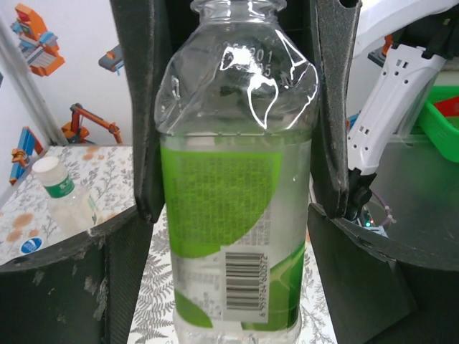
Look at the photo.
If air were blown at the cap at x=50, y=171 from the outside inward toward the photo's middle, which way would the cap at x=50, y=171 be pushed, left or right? Right
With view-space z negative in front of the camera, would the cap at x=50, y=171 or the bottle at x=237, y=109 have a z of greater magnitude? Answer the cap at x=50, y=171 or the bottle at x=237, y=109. The cap
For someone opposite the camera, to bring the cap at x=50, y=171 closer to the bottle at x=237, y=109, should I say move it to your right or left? Left
